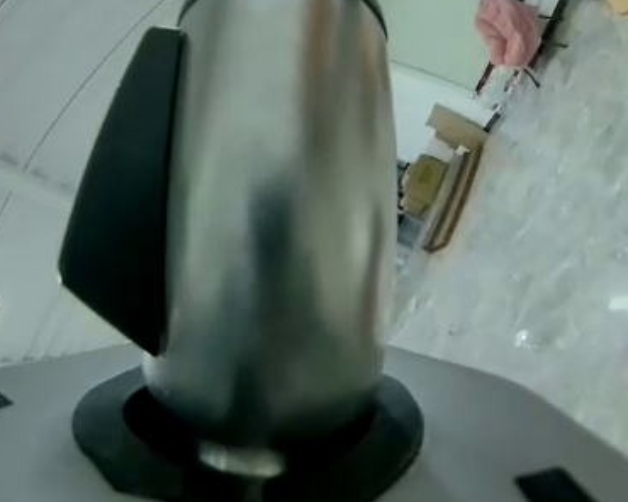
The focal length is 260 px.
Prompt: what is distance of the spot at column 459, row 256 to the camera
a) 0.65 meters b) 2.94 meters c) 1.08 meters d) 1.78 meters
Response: b)

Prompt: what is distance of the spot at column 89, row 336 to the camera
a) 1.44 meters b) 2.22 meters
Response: b)

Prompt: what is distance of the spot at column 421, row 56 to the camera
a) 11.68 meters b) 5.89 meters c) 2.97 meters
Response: c)

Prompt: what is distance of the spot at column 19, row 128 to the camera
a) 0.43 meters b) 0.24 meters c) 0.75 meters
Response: c)

